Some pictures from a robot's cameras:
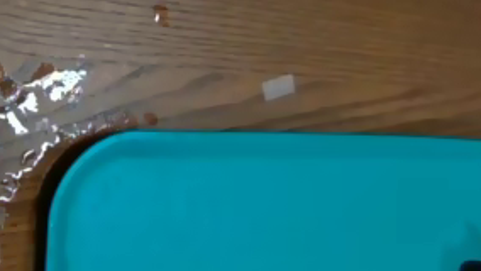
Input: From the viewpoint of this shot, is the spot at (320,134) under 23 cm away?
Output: no
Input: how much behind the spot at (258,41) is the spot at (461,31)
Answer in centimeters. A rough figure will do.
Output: about 11 cm
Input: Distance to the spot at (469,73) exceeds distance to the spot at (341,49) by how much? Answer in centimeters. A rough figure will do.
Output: about 8 cm
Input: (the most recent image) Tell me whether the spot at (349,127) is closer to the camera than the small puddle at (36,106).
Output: no
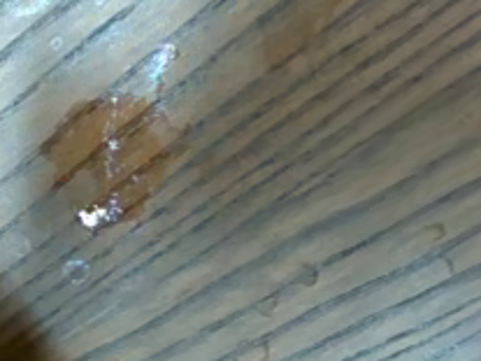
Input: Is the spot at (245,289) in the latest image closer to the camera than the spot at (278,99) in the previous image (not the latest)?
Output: yes
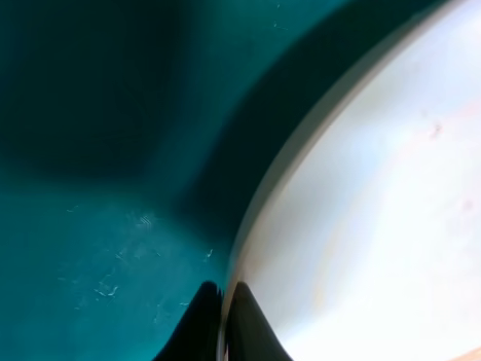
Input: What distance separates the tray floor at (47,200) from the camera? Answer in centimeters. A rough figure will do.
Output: about 9 cm
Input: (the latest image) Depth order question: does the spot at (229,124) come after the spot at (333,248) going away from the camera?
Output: no
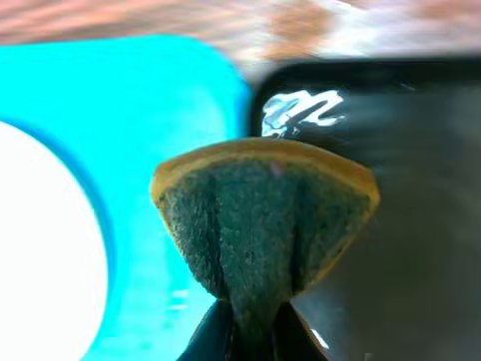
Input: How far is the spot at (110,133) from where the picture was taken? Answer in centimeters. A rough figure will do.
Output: about 21 cm
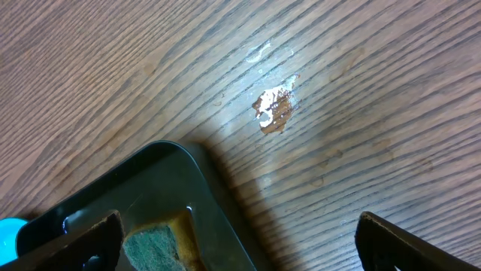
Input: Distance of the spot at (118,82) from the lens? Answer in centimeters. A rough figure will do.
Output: about 21 cm
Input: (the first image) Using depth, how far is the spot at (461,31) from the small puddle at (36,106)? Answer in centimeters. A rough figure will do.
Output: about 35 cm
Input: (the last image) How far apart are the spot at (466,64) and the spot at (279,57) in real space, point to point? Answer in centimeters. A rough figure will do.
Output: about 11 cm
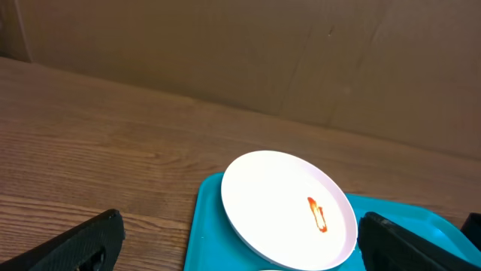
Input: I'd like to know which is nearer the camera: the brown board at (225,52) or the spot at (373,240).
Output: the spot at (373,240)
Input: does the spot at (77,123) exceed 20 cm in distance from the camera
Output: yes
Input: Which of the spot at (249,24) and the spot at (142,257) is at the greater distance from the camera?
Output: the spot at (249,24)
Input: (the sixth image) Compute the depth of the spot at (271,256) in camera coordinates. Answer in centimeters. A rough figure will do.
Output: about 26 cm
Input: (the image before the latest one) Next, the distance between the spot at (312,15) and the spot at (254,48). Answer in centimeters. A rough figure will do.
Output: about 4 cm
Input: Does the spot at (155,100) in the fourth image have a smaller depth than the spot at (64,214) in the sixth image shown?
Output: yes
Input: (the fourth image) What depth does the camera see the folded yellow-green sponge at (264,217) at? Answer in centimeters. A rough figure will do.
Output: about 7 cm
